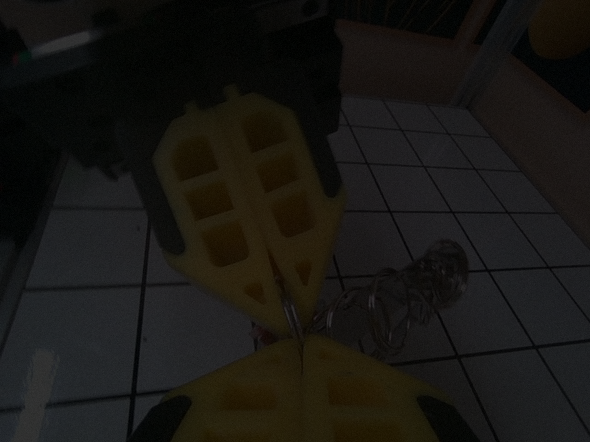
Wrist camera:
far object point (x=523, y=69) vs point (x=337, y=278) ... point (x=523, y=69)
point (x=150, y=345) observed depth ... 30.7 cm
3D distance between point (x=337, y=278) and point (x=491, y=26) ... 63.6 cm
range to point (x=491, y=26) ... 70.1 cm
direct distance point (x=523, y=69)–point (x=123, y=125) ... 80.4 cm
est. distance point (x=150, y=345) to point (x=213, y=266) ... 25.2 cm
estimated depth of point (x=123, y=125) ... 9.7 cm
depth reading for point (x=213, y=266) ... 9.5 cm
